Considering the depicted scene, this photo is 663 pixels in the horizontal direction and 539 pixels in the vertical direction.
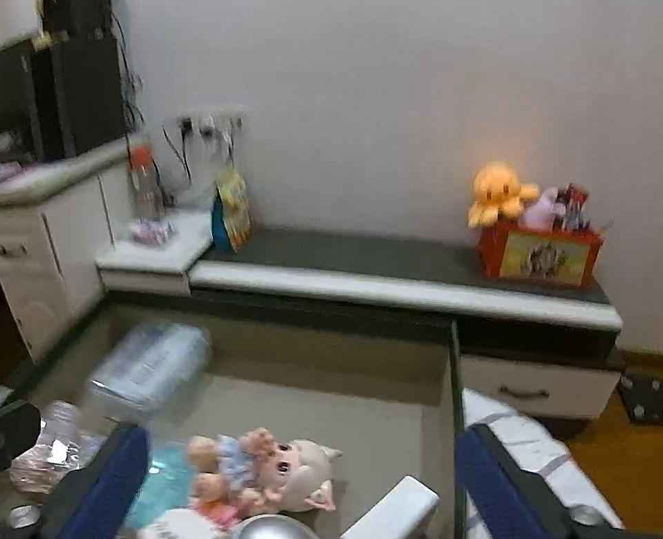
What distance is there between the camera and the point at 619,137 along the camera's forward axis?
3.437ft

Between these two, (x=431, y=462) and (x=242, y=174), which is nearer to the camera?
(x=431, y=462)

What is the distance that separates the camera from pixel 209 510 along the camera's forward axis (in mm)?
181

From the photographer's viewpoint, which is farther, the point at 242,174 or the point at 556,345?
the point at 242,174

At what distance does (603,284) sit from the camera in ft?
4.138

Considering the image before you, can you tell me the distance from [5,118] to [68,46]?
51.6 cm

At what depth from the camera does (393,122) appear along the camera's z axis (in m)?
1.172

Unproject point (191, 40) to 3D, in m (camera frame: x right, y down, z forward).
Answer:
(-0.409, -0.715, 1.131)

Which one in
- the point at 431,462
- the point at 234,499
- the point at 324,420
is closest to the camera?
the point at 234,499

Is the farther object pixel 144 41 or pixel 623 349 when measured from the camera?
pixel 623 349

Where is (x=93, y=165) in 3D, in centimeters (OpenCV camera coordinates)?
(-65.7, -30.8, 104.4)

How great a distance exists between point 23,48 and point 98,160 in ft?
1.938

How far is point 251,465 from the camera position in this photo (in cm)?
19.6

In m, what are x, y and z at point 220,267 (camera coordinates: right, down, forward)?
(-0.297, -0.008, 1.127)

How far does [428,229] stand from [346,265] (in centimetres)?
32.1

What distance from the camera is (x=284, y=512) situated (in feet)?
0.677

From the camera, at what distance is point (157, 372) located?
0.265m

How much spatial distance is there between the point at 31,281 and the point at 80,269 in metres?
0.151

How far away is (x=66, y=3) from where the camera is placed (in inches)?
33.46

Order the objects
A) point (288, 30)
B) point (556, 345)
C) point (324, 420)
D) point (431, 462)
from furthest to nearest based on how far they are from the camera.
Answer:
point (288, 30) → point (556, 345) → point (324, 420) → point (431, 462)

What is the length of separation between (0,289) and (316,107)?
1.873 meters

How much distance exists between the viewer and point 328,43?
1.095 metres

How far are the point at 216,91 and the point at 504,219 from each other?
2.973 ft
